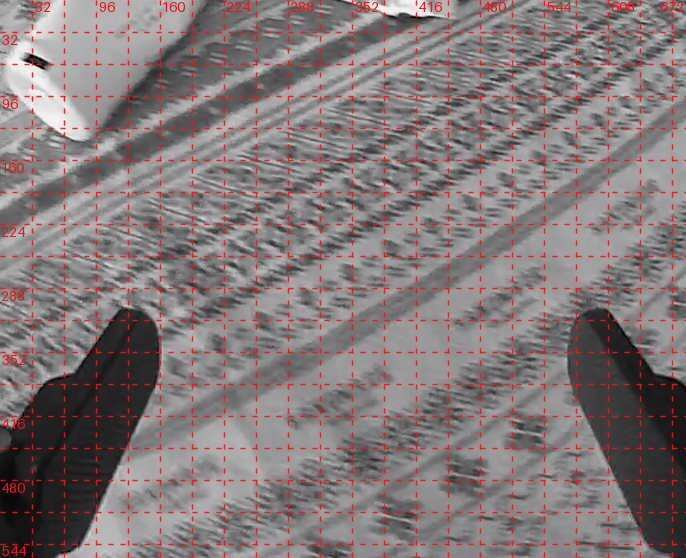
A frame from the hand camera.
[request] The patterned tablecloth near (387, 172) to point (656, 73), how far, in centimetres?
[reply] about 14.7 centimetres
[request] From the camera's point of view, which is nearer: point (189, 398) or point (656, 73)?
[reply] point (189, 398)
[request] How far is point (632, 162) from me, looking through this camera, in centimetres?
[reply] about 23.7 centimetres
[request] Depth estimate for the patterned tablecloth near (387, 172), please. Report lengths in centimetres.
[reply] about 24.1 centimetres
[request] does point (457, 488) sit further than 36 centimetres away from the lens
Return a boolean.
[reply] false
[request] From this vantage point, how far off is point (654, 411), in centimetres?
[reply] about 8.2 centimetres
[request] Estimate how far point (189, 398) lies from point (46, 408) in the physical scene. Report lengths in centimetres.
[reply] about 13.1 centimetres
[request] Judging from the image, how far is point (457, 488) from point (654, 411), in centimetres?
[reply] about 13.1 centimetres
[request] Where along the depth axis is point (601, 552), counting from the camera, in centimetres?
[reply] about 19.0 centimetres
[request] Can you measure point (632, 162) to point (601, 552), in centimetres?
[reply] about 16.5 centimetres
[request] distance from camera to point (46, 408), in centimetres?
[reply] about 8.5 centimetres
